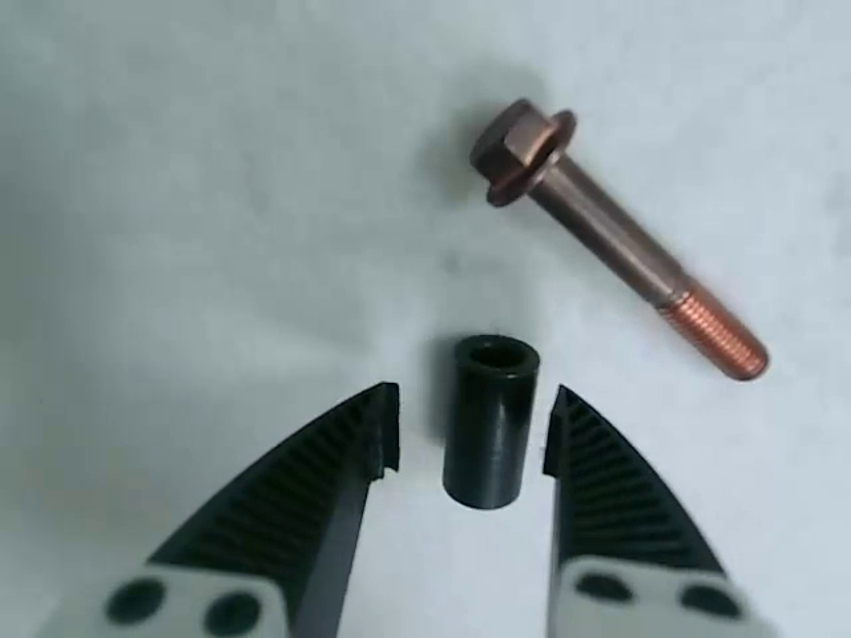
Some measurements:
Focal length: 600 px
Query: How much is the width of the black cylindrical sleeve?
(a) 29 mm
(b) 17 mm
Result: b
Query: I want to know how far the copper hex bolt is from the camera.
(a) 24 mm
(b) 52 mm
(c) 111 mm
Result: c
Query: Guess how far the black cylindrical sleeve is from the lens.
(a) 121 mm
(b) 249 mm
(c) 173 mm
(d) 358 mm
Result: a
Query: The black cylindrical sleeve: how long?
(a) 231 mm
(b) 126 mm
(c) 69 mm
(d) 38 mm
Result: d
